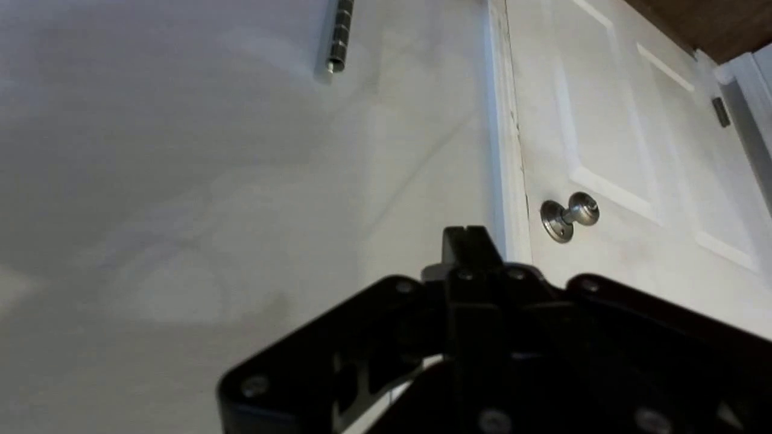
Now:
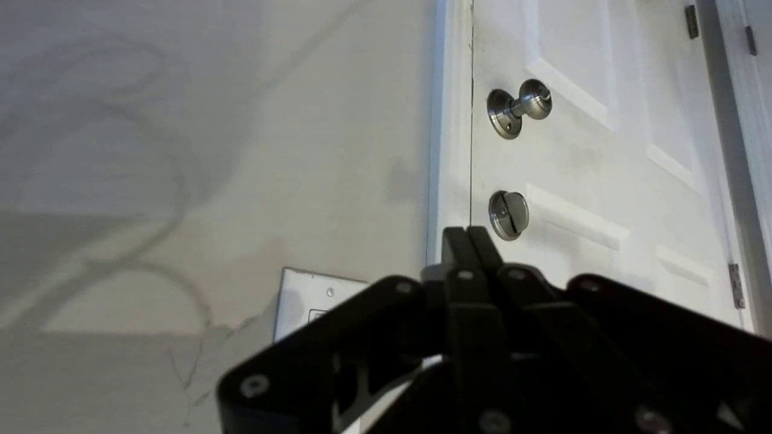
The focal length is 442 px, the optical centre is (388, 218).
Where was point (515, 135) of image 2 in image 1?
[568, 239]
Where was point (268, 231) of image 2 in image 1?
hidden
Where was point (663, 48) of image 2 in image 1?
[696, 140]
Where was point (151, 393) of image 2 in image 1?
out of view
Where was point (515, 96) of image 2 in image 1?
[565, 206]
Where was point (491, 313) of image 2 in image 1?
on the gripper
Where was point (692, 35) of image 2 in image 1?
[724, 123]
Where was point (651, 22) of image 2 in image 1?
[681, 119]
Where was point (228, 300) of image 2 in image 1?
hidden
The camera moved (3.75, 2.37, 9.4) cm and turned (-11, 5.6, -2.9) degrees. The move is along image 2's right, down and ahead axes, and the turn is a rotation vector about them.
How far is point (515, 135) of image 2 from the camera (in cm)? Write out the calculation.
Match in image 1: (568, 239)
Lens distortion: small
Corrected for the turn = (568, 239) rotated by (11, -5.6, 2.9) degrees = (521, 162)
Parallax in y = 162 - 135 = 27 px
Pixels from centre = 162 - 218 = -56 px
Depth = (focal length * move down - pixels from centre * move ahead) / parallax = (442 * 2.37 - (-56) * 9.4) / 27 = (1047.54 - (-526.4)) / 27 = 1573.94 / 27 = 58.3 cm
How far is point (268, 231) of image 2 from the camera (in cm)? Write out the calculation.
Match in image 1: hidden, so can't triangulate
Depth: about 33.4 cm
